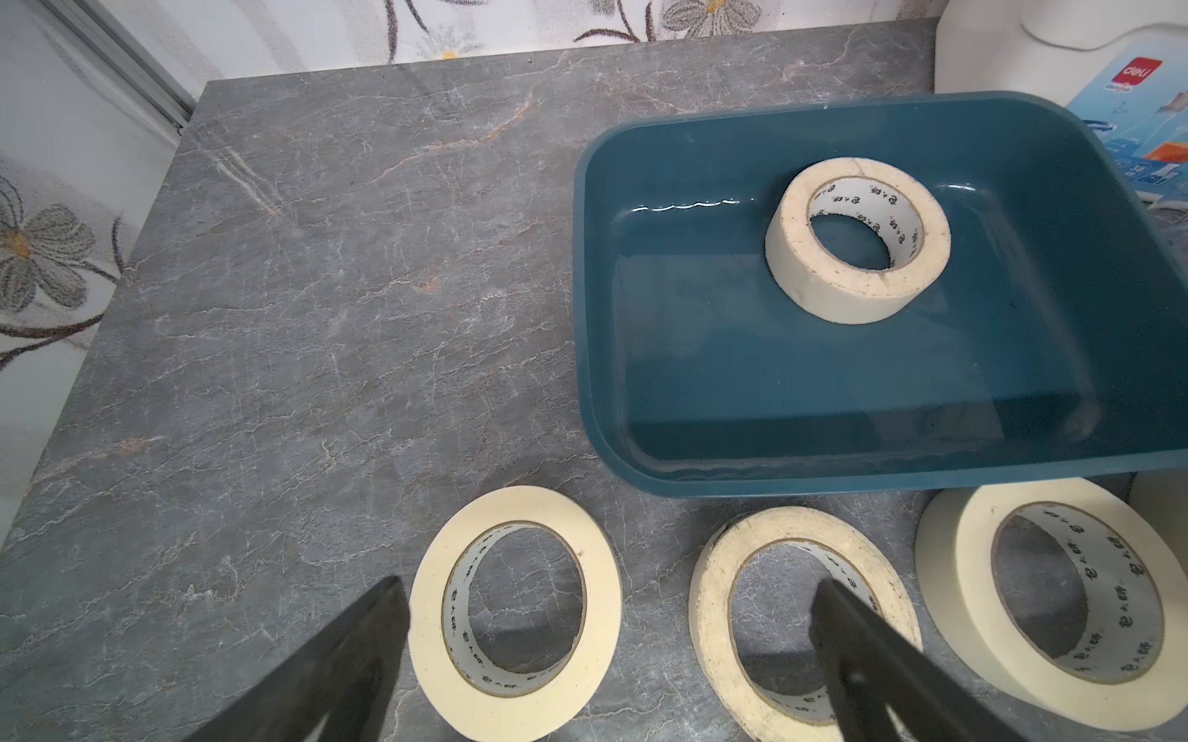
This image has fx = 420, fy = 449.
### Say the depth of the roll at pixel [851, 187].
Approx. 31.4 centimetres.

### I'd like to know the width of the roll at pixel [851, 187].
Approx. 12.1 centimetres.

